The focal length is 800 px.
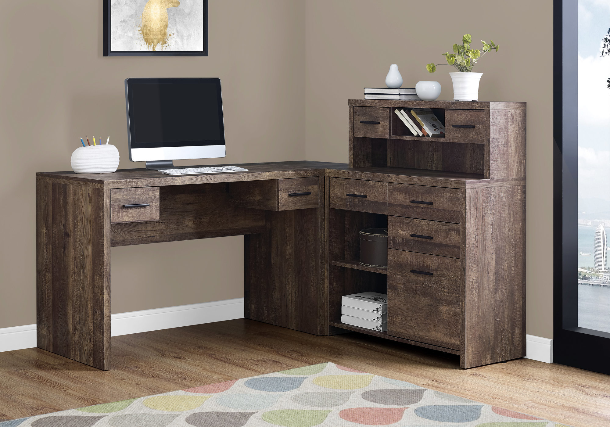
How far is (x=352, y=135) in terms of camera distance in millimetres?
4219

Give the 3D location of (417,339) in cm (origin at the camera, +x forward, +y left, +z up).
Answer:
(377, -53, -59)

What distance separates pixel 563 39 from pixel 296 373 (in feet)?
6.28

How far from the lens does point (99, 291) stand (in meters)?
3.52

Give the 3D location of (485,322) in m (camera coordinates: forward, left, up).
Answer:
(3.63, -0.82, -0.49)

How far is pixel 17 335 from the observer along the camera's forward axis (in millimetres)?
3918

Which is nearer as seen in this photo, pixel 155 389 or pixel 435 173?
pixel 155 389

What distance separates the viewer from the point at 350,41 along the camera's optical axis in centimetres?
465

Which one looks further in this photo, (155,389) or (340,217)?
(340,217)

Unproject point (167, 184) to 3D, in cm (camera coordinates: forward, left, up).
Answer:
(360, 62, 13)

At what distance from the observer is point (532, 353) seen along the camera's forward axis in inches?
151

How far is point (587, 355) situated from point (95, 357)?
2.20m

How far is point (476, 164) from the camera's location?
3.98 metres

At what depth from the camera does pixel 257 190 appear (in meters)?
4.10

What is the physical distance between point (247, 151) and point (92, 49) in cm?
108

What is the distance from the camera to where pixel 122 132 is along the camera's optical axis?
4.22 metres

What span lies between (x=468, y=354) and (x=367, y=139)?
51.9 inches

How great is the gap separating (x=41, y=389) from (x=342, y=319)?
5.20 feet

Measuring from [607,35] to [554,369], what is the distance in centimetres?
152

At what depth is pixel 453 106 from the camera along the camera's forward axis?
3707 mm
